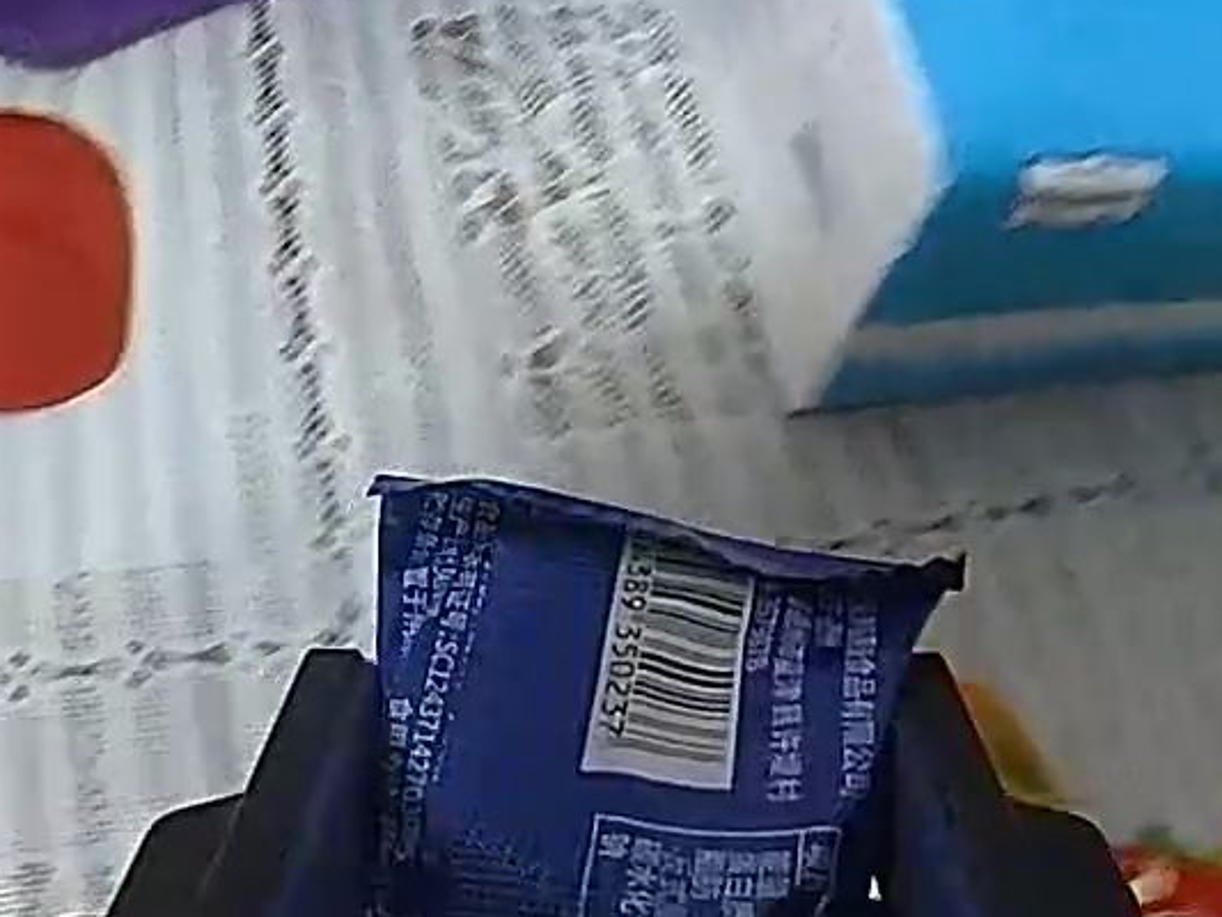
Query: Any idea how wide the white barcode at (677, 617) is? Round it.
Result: Approx. 1 cm.
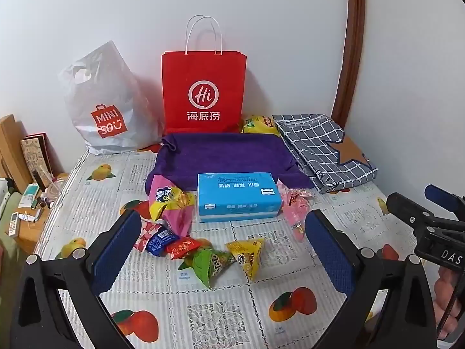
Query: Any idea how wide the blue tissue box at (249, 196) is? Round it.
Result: Approx. 9 cm.
